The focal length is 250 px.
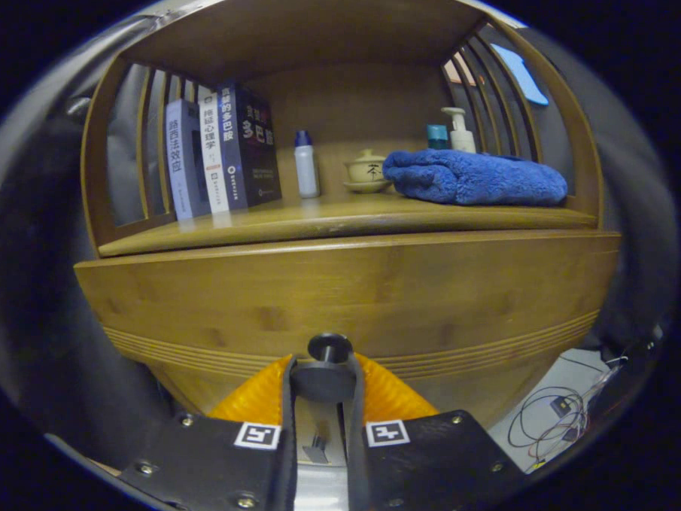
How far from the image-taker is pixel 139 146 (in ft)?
0.734

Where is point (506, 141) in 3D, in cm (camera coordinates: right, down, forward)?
(26.0, -20.5, 27.7)

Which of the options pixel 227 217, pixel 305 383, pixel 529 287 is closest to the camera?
pixel 305 383

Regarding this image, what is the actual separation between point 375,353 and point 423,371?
0.040m

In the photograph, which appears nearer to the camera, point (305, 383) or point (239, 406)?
point (239, 406)

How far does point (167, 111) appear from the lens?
25.6 cm

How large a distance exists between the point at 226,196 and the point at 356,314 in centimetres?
30.0

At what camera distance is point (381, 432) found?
6.0cm

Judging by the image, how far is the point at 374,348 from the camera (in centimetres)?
14.6

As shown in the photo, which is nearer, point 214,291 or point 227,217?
point 214,291

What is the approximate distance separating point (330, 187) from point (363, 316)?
0.387m

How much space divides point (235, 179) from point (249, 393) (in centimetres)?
33.0

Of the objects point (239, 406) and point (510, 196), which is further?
point (510, 196)

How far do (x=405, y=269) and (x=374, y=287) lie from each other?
0.067 ft

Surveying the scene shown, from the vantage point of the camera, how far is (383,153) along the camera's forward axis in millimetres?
445

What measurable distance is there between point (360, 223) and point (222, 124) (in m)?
0.317

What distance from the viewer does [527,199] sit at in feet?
0.551

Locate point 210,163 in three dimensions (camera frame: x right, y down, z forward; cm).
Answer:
(-19.6, -16.5, 31.7)

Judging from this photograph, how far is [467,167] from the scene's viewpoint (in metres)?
0.159

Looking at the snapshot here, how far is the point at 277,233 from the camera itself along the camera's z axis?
0.151 metres

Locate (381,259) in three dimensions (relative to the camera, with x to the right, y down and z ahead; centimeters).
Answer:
(2.2, 0.2, 13.0)

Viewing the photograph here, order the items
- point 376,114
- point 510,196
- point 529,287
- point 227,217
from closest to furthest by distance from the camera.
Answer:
point 529,287 < point 510,196 < point 227,217 < point 376,114

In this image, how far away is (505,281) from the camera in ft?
0.433
